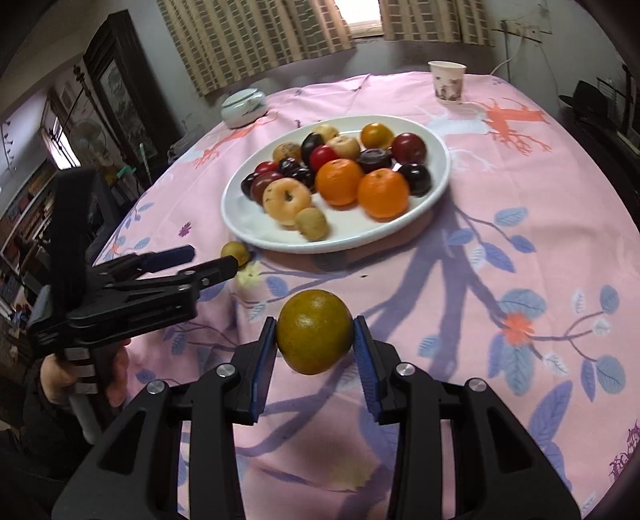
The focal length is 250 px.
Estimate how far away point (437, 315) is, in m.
0.15
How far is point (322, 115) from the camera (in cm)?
44.6
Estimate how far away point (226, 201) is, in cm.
26.1
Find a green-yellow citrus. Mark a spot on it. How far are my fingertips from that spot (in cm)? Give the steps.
Where the fingertips would meet: pixel (319, 329), depth ≈ 12.9 cm
Green-yellow citrus: pixel (314, 331), depth ≈ 10.6 cm
Ahead = object depth - fingertip depth = 10.6 - 12.9 = -2.3 cm
Right of the fingertips ≈ -0.2 cm
Down from the fingertips ≈ -0.6 cm
Distance = √(ahead² + right² + down²) = √((-2.3)² + (-0.2)² + (-0.6)²) = 2.4 cm
